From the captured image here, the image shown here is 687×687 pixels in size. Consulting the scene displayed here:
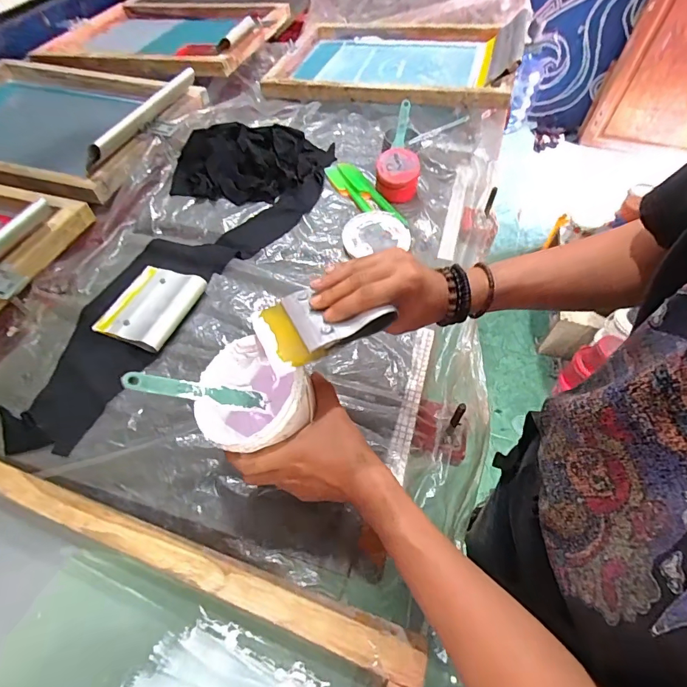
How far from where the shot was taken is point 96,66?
3.931ft

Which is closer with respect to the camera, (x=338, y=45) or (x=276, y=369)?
(x=276, y=369)

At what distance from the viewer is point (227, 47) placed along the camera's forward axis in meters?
1.139

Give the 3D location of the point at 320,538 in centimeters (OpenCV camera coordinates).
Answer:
(-2.8, 24.0, 48.9)

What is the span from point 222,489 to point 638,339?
48.2cm

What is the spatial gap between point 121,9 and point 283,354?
6.335 ft

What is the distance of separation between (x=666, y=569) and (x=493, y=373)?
1.529 meters

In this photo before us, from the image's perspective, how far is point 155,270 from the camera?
733 mm

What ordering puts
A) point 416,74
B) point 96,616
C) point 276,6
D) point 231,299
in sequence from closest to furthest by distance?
point 96,616 → point 231,299 → point 416,74 → point 276,6

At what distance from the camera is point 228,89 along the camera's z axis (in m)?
1.197

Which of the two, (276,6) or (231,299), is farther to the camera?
(276,6)

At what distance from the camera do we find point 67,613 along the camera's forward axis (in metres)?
0.397

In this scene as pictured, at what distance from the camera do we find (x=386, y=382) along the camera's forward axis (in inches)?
24.26

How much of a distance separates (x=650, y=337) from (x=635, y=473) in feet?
0.306

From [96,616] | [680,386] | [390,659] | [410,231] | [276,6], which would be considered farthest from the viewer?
[276,6]

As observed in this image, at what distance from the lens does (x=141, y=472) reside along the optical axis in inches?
21.02

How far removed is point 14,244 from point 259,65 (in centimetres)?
94.6

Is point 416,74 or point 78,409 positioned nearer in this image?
point 78,409

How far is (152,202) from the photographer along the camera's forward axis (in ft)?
2.892

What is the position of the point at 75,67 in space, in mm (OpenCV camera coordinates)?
(-830, -854, 1230)

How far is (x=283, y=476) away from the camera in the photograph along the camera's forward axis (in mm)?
403

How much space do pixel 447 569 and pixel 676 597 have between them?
0.546 ft

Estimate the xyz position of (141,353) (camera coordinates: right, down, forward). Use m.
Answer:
(-0.329, 0.016, 0.649)
